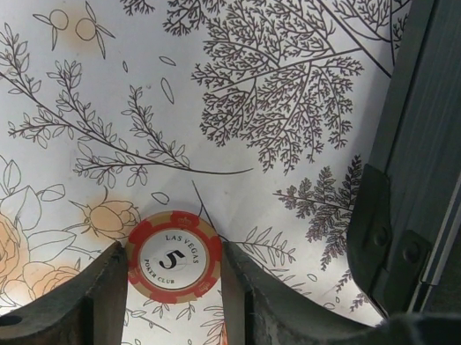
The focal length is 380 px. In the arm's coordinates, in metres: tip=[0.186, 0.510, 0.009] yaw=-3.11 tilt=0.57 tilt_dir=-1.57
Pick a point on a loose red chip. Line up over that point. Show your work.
Loose red chip: at (174, 267)
Where the gripper would land: (174, 250)
Error right in the image ≈ 0.000 m
Error up in the image ≈ -0.008 m
Image right, in the arm's axes = (cos(yaw), sin(yaw)) = (cos(-3.11), sin(-3.11)) = (-1.000, -0.032)
Image up, in the arm's axes = (-sin(yaw), cos(yaw)) = (0.032, -1.000)
Move = error right × image right + error up × image up = 0.000 × (-1.000, -0.032) + (-0.008) × (0.032, -1.000) = (0.000, 0.008) m
Target = tip + move = (0.186, 0.510) + (0.000, 0.008) = (0.186, 0.518) m
Length of the move = √(0.000² + 0.008²) = 0.008 m
Lined up before the move (within 0.02 m)? 0.008 < 0.02, so yes
